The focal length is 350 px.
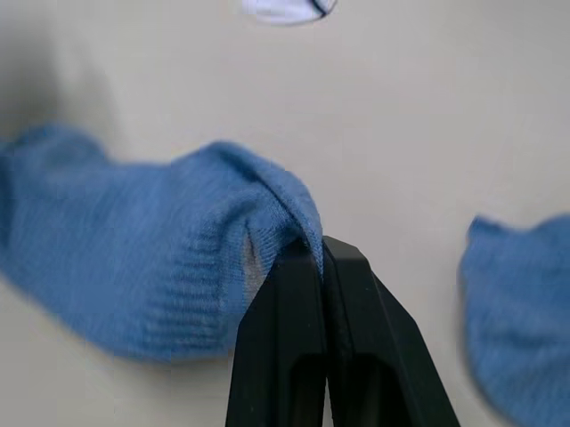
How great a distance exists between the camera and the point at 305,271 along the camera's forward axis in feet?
0.24

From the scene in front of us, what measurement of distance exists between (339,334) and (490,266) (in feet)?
0.35

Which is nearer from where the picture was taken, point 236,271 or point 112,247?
point 236,271

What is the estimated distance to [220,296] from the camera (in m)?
0.10

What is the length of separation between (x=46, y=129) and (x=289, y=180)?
14.1 cm

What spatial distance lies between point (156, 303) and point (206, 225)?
2.6 cm

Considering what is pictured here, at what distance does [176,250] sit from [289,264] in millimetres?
38

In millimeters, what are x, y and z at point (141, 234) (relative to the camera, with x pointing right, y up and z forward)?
(-49, -7, 119)

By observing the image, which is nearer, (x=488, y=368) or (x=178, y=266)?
(x=178, y=266)

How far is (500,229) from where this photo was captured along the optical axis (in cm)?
15.1

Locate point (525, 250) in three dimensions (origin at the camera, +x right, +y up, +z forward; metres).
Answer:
(0.101, -0.015, 0.142)

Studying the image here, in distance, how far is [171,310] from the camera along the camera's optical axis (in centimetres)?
9.4

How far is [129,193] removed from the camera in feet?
0.45

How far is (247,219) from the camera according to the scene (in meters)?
0.10

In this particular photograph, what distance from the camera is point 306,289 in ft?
0.23

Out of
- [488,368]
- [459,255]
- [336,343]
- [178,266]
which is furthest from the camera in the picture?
[459,255]

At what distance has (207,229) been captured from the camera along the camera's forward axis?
9.5 centimetres

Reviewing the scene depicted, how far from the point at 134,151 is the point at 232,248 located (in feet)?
0.36

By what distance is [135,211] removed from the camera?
0.420 feet

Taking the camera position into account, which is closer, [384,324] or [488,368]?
[384,324]

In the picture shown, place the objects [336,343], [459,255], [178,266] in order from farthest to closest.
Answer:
[459,255]
[178,266]
[336,343]

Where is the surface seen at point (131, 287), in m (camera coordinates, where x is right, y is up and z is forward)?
(-0.046, -0.022, 0.105)

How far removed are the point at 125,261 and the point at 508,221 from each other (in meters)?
0.16
